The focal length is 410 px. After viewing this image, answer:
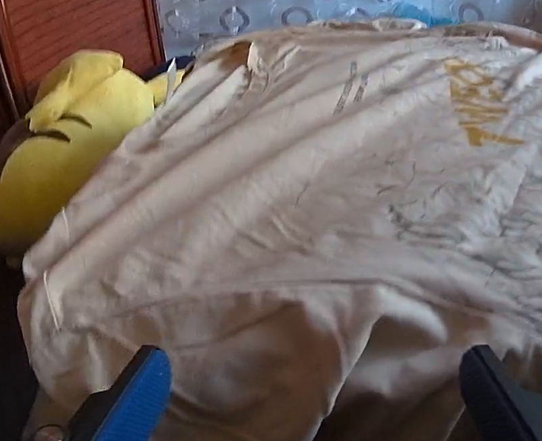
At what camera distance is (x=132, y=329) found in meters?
0.142

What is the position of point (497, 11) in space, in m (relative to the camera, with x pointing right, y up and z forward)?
(1.186, 1.165, 1.813)

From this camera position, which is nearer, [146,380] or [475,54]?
[146,380]

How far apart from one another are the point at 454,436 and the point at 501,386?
61 mm

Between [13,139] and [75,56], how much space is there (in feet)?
0.612

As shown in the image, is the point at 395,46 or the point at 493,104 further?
the point at 395,46

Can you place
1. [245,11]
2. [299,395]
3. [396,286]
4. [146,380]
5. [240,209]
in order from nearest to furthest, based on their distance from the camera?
[146,380] → [299,395] → [396,286] → [240,209] → [245,11]

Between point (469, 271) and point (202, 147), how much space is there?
0.552 feet

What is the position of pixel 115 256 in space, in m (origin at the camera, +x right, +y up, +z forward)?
(-0.068, -0.015, 0.173)

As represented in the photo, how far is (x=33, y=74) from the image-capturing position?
68.9 centimetres

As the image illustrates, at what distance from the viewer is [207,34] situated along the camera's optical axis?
2.145 m

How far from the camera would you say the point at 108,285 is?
160 mm

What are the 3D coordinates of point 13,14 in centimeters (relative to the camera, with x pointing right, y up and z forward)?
(-48.7, 38.5, 59.8)

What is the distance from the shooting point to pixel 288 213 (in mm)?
190

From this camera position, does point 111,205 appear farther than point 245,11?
No

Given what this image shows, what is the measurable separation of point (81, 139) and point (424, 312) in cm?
52.9

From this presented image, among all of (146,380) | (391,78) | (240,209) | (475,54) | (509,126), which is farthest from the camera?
(475,54)

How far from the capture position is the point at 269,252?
169mm

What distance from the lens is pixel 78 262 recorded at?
0.167 m

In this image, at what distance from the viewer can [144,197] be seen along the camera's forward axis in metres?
0.203

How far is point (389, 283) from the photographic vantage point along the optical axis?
0.468 feet

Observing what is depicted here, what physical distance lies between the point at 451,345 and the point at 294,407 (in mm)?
56

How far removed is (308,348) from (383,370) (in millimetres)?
26
